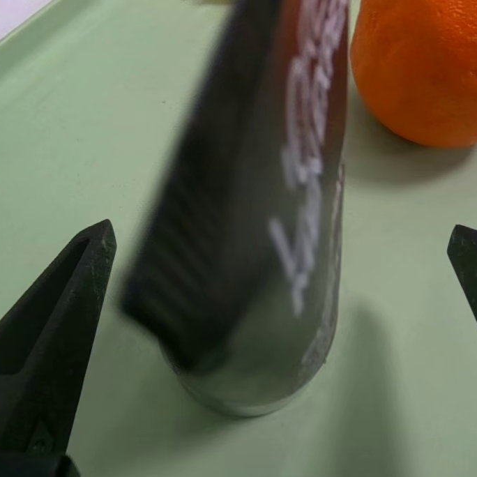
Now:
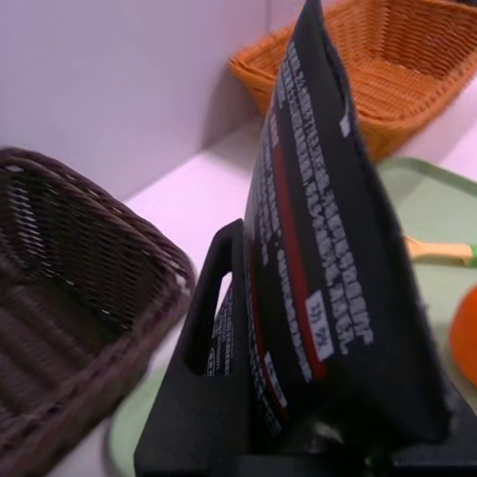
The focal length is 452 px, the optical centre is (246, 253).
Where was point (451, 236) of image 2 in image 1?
out of view
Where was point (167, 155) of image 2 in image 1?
out of view
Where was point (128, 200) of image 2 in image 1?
out of view
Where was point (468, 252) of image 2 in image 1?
out of view
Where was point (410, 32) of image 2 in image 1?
out of view
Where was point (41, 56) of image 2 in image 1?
out of view
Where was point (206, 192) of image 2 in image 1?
out of view
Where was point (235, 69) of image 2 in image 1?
out of view
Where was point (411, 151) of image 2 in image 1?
out of view
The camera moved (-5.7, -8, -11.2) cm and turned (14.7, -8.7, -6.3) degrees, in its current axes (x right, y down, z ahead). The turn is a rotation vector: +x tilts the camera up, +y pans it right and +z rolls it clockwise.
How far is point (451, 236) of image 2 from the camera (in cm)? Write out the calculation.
Same point in image 1: out of view, so can't triangulate
Depth: about 38.8 cm
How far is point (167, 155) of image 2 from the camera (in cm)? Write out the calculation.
Same point in image 1: out of view, so can't triangulate
Depth: about 44.4 cm
